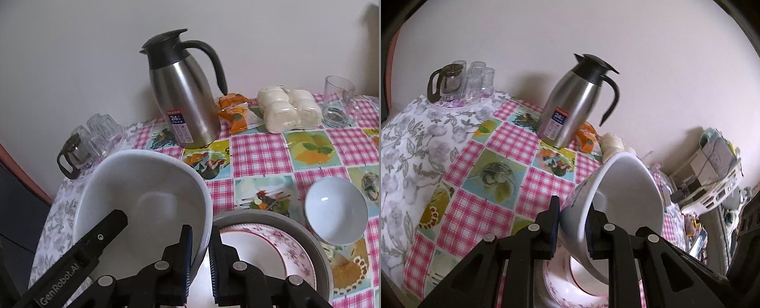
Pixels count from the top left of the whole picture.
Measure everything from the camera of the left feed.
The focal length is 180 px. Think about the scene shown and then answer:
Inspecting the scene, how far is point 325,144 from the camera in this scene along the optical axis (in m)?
0.330

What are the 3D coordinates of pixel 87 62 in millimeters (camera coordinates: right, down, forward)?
(-348, -331, 507)

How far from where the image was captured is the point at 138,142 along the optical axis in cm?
56.3

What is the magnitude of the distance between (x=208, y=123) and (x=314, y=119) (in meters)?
0.256

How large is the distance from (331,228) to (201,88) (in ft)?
1.199

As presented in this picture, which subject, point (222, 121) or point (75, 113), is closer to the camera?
point (222, 121)

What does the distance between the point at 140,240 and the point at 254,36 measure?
21.39 inches

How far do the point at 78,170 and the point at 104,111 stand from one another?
0.244 m

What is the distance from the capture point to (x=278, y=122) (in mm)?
375

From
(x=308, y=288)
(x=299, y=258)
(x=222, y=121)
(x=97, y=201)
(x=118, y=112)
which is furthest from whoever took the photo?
(x=118, y=112)

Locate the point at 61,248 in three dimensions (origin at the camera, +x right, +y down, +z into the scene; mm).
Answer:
(-368, 247, 370)

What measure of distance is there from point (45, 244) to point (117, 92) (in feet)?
1.867

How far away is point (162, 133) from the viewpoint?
0.551m

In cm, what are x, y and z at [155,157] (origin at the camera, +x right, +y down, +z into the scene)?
(-2.4, 0.2, 13.1)

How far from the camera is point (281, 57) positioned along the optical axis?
1.451ft

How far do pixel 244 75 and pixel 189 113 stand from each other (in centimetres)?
25.4

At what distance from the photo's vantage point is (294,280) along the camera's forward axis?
53 millimetres

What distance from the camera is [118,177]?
146 mm

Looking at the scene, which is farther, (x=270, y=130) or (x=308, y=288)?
(x=270, y=130)

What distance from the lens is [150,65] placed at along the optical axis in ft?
1.142

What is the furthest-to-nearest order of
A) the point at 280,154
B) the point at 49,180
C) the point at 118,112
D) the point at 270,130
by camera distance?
1. the point at 49,180
2. the point at 118,112
3. the point at 270,130
4. the point at 280,154

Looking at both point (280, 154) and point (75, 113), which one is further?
point (75, 113)

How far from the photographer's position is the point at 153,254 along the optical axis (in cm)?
14.8
